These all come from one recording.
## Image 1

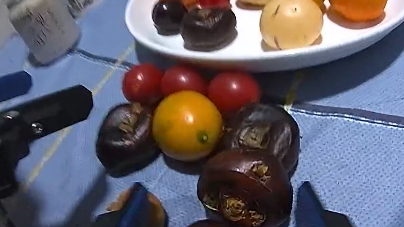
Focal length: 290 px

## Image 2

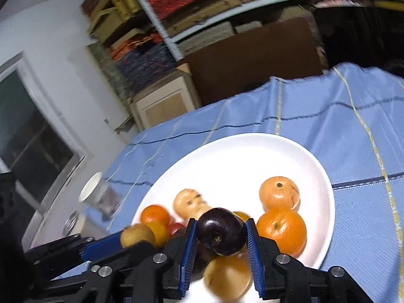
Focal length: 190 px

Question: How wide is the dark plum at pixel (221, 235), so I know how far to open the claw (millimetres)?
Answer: 32 mm

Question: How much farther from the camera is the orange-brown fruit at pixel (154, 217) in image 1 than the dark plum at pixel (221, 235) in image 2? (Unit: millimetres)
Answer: 23 mm

